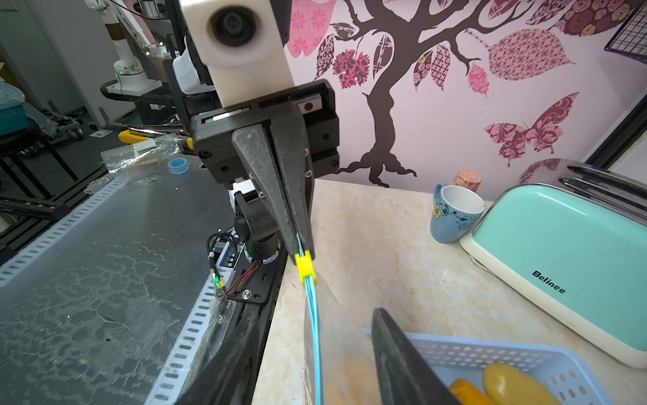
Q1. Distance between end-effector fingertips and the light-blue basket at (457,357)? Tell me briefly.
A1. About 0.329 m straight-line.

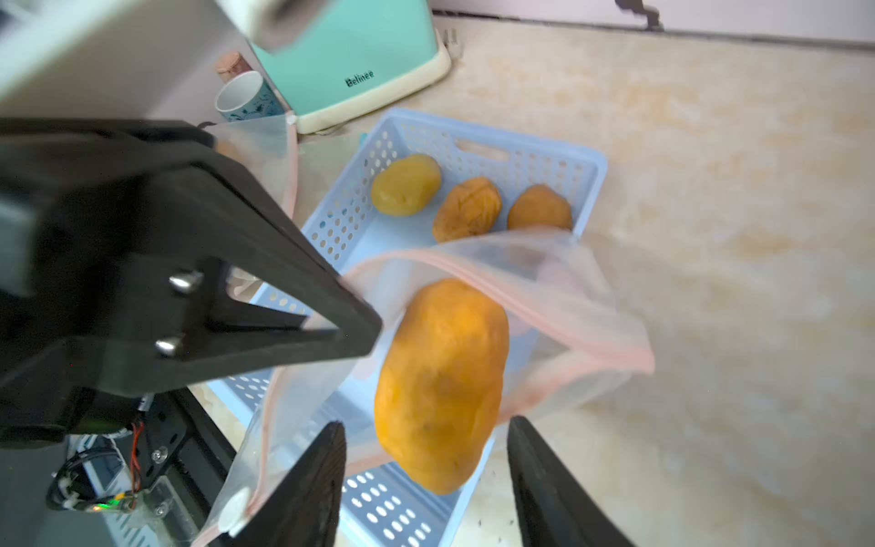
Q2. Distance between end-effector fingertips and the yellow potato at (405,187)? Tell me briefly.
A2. About 0.300 m straight-line.

